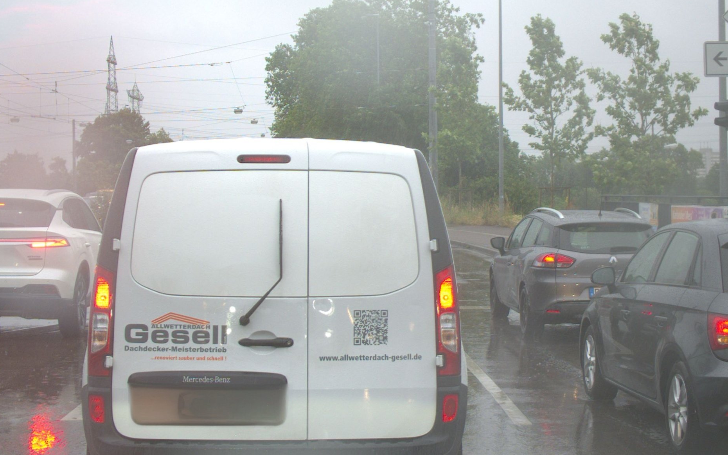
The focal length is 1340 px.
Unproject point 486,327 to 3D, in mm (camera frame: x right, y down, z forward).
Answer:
(534, 435, 5855)

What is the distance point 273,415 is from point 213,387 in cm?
28

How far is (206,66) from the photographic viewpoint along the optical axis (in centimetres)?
576

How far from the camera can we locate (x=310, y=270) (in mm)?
5805

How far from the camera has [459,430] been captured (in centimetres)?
584

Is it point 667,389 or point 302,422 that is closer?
point 302,422

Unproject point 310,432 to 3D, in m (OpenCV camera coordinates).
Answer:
(-0.23, 0.87, 5.73)

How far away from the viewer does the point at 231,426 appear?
5.73 meters

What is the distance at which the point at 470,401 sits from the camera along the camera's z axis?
19.1ft

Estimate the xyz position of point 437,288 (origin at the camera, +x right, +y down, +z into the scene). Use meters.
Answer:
(0.32, 0.26, 5.85)

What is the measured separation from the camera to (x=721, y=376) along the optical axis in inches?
289

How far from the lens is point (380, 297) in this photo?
5768mm

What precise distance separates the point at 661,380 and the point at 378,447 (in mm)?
2411

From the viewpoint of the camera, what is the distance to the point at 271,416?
18.8 feet

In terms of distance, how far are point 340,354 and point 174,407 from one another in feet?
2.44

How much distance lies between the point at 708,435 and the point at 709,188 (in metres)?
16.4

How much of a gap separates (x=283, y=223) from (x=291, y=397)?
0.74 meters

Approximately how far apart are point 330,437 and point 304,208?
98cm

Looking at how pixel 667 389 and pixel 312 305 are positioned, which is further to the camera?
pixel 667 389

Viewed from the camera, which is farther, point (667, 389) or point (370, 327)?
point (667, 389)

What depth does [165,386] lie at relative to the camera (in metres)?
5.82
